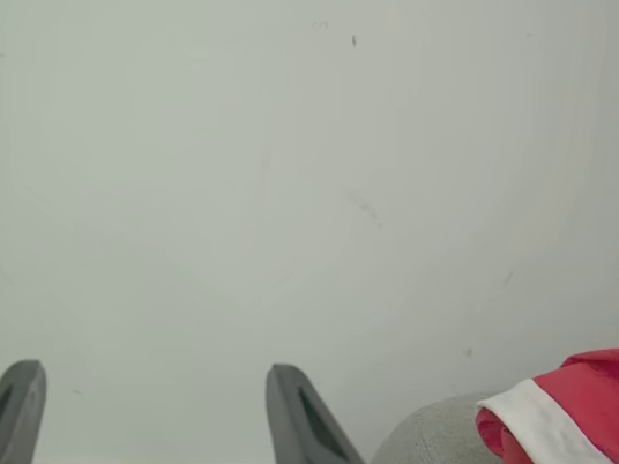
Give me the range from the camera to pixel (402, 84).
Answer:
It's 62cm away.
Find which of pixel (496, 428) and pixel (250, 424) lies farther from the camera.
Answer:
pixel (250, 424)
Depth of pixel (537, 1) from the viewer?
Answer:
Depth: 61cm.
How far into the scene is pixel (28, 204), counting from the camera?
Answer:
I'd estimate 61cm.
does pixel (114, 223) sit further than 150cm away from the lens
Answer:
Nope
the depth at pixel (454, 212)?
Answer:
About 66cm.
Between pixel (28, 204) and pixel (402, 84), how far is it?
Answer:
I get 41cm.
